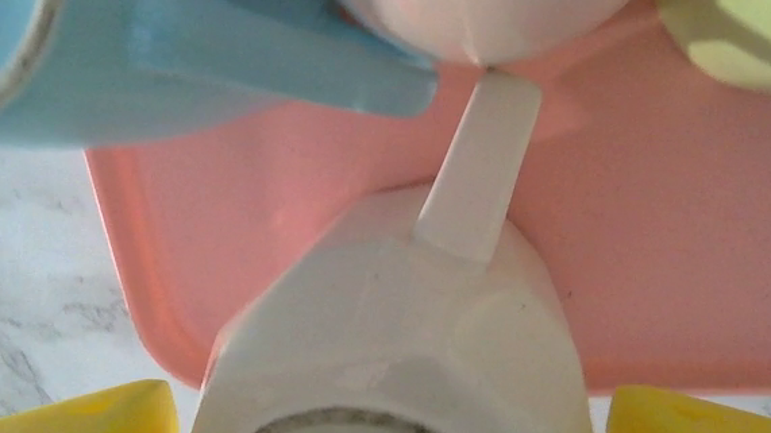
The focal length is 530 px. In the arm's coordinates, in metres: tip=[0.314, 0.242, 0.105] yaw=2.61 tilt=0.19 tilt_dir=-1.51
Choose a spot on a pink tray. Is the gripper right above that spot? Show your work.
Pink tray: at (713, 281)
Going straight down, the gripper lands at: (392, 408)
Gap right in the picture ≈ 0.095 m
Gap up in the picture ≈ -0.011 m, ignoring height (the point only appears above the landing spot because of the viewpoint)
Picture right, in the arm's axes = (cos(yaw), sin(yaw)) = (cos(2.61), sin(2.61)) = (-0.862, 0.507)
Picture up, in the arm's axes = (-sin(yaw), cos(yaw)) = (-0.507, -0.862)
Move = gap right · picture right + gap up · picture up = 0.095 · (-0.862, 0.507) + (-0.011) · (-0.507, -0.862) = (-0.076, 0.058) m
New position = tip + move = (0.314, 0.242) + (-0.076, 0.058) = (0.238, 0.300) m
Length of the move = √((-0.076)² + 0.058²) = 0.096 m
Lined up (within 0.02 m)? 0.096 ≥ 0.02, so no
